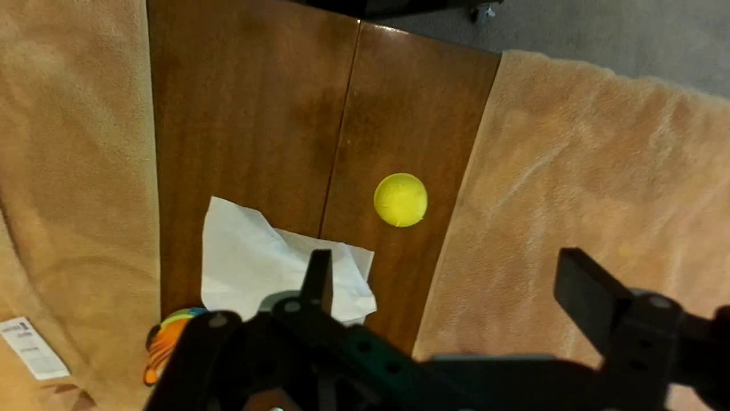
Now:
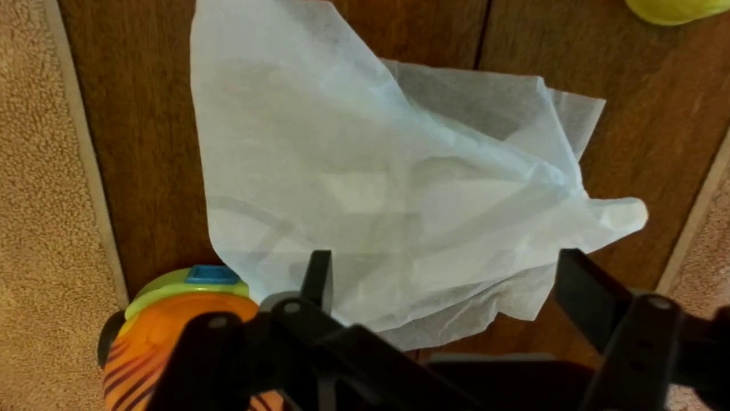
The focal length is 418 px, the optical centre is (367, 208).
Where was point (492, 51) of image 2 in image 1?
[325, 229]
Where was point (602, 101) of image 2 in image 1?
[372, 252]
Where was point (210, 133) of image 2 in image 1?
[207, 253]
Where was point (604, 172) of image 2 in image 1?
[380, 282]
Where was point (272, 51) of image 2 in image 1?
[235, 226]
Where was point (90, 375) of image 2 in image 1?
[136, 356]
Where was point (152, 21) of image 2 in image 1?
[191, 212]
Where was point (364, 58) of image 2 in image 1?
[270, 231]
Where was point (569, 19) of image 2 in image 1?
[356, 220]
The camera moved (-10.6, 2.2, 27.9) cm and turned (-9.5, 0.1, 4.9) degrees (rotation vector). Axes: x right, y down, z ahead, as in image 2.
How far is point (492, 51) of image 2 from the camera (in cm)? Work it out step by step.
Same point in image 1: (325, 229)
Lens distortion: small
With the camera's turn undone = (325, 229) rotated by (9.5, -0.1, -4.9) degrees = (323, 163)
Disparity in x = 323 - 492 = -169 px
Pixels from centre = 323 - 367 = -44 px
Depth = (focal length * move right - pixels from centre * move ahead) / disparity = (418 * (-10.6) - (-44) * 27.9) / (-169) = (-4430.8 - (-1227.6)) / (-169) = -3203.2 / (-169) = 19.0 cm
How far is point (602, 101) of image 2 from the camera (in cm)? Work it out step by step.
Same point in image 1: (372, 252)
Lens distortion: small
With the camera's turn undone = (372, 252) rotated by (9.5, -0.1, -4.9) degrees = (372, 182)
Disparity in x = 372 - 602 = -230 px
Pixels from centre = 372 - 367 = 5 px
Depth = (focal length * move right - pixels from centre * move ahead) / disparity = (418 * (-10.6) - 5 * 27.9) / (-230) = (-4430.8 - 139.5) / (-230) = -4570.3 / (-230) = 19.9 cm
